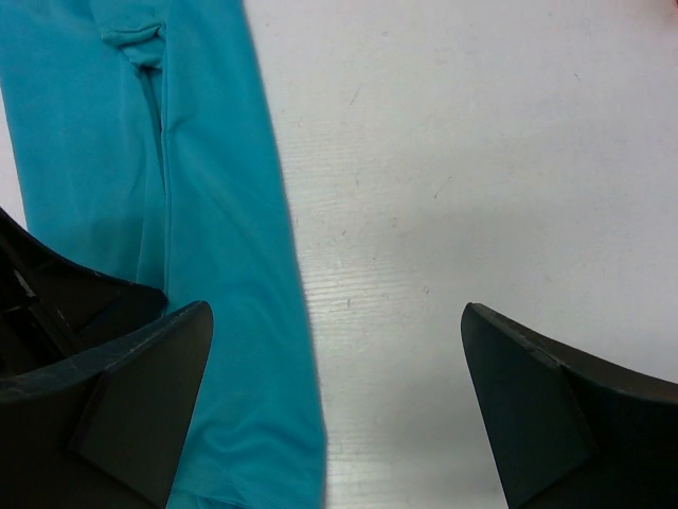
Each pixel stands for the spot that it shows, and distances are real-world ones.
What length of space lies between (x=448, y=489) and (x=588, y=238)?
0.188 metres

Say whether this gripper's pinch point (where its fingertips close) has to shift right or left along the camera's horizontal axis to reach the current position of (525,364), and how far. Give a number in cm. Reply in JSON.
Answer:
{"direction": "right", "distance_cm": 4.7}

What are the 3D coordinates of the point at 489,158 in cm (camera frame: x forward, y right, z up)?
(29.9, 11.0, 6.8)

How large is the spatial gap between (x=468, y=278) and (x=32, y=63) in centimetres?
40.6

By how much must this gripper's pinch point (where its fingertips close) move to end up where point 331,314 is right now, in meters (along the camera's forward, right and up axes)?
(0.142, -0.001, -0.024)

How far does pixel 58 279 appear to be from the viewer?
22.4cm

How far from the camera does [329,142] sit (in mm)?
318

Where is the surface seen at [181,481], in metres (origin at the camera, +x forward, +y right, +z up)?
(0.274, -0.103, -0.152)

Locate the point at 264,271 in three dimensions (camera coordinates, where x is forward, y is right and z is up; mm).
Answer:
(299, -52, -14)

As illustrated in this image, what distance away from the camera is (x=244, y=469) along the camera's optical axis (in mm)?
272

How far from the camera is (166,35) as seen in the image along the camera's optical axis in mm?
341

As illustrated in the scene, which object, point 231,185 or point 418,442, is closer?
point 418,442

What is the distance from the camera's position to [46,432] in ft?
0.221

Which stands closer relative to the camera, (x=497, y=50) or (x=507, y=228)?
(x=507, y=228)

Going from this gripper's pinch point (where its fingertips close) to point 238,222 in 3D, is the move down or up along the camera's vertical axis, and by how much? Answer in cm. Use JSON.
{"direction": "up", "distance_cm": 4.1}

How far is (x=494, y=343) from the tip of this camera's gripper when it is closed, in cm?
5.8

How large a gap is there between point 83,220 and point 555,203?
34.9 cm

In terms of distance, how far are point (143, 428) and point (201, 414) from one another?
197 millimetres

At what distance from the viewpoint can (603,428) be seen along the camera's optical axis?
6.7cm

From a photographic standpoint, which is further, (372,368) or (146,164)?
(146,164)

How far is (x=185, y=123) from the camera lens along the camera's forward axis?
327 mm

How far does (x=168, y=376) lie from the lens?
0.113 m

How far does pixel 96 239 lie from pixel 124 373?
0.868ft

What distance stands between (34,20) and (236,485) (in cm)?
42.3

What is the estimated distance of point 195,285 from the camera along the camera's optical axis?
29.9 cm
